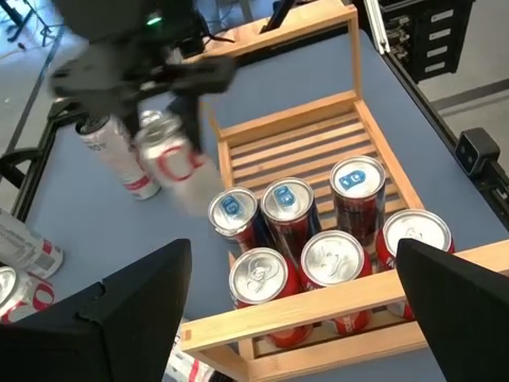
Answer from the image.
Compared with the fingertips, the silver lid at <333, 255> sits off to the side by 2.0 inches to the right.
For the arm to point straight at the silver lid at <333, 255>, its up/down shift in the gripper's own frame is 3.8 inches down.
